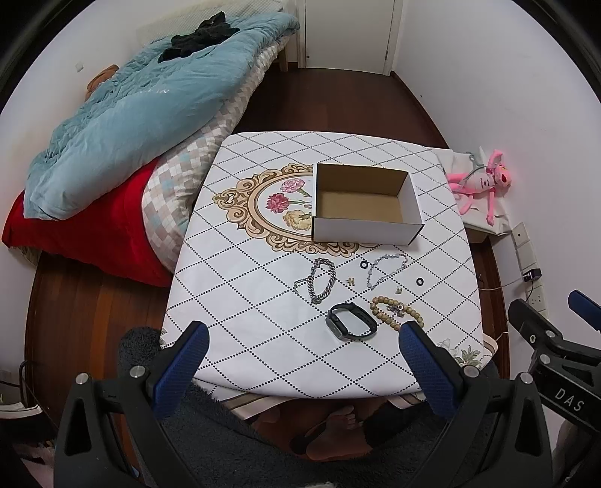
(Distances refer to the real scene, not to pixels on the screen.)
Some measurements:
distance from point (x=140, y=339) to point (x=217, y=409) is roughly 17 centimeters
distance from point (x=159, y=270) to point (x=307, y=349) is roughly 43 centimeters
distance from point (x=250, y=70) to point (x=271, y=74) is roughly 122 centimeters
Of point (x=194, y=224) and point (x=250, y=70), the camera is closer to point (x=194, y=224).
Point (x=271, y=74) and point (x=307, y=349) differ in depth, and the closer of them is point (x=307, y=349).
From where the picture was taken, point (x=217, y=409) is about 26 centimeters away.
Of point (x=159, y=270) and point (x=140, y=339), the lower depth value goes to point (x=140, y=339).
